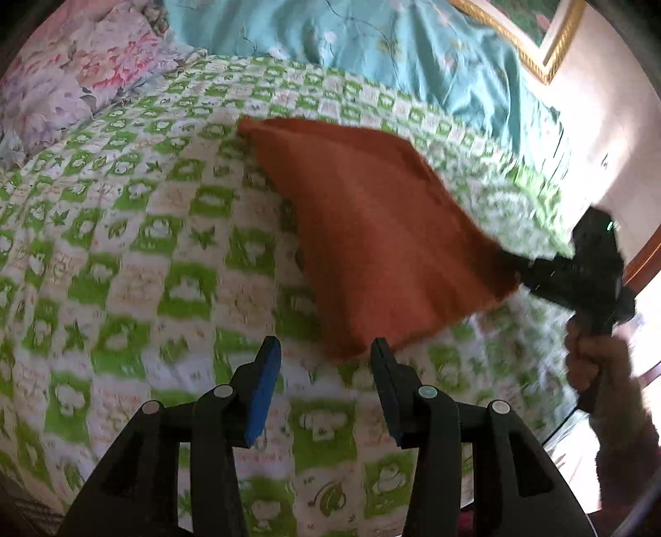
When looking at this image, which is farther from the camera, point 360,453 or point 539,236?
point 539,236

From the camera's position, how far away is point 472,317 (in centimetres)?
23.5

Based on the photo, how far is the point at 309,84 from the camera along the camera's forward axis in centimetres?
39.2

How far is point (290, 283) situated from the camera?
183 mm

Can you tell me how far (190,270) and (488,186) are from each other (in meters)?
0.583

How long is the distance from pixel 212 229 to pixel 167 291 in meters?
0.065

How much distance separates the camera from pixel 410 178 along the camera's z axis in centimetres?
28.1

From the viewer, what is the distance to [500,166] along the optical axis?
0.555 m

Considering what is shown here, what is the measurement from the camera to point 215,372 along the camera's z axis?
5.02 inches

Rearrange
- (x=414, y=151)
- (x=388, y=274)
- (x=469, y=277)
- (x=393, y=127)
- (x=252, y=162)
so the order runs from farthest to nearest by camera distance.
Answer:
(x=393, y=127), (x=414, y=151), (x=252, y=162), (x=469, y=277), (x=388, y=274)

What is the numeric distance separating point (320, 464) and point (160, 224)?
0.206 m

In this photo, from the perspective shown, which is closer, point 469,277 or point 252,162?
point 469,277

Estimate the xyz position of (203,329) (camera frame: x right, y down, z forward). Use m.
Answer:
(-0.074, 0.032, 0.140)

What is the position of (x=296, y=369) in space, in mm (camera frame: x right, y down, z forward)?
(-17, 55, 146)

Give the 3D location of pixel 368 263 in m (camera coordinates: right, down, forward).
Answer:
(0.028, -0.009, 0.162)

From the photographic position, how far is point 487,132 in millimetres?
524

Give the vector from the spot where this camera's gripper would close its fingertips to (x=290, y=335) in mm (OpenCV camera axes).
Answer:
(-22, 2, 29)

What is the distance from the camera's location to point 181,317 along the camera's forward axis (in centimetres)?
13.9

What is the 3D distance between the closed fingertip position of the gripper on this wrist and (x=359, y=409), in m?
0.053

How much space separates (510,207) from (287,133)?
1.679 feet

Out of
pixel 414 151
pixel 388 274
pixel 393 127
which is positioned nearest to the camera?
pixel 388 274

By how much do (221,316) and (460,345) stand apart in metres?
0.201

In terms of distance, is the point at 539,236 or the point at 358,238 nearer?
the point at 358,238

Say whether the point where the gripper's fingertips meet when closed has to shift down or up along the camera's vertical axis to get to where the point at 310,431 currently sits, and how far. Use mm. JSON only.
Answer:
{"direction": "down", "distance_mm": 53}

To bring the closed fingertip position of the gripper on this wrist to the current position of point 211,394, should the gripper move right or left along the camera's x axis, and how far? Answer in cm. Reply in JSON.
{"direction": "left", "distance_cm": 3.8}

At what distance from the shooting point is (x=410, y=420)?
0.222ft

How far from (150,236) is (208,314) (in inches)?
3.38
